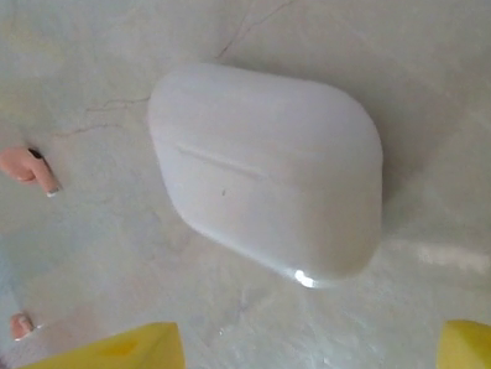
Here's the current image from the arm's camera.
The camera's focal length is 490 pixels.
Input: What's the camera's distance to the earbud at (29, 166)?
(a) 13.0 cm
(b) 22.8 cm
Output: (b) 22.8 cm
Input: How much is the width of the earbud at (29, 166)? Report lengths in centimetres.
Output: 1.7 cm
Input: Guess how far the closed white charging case at (267, 169) is from the lens.
(a) 9.2 cm
(b) 18.0 cm
(c) 35.4 cm
Output: (a) 9.2 cm
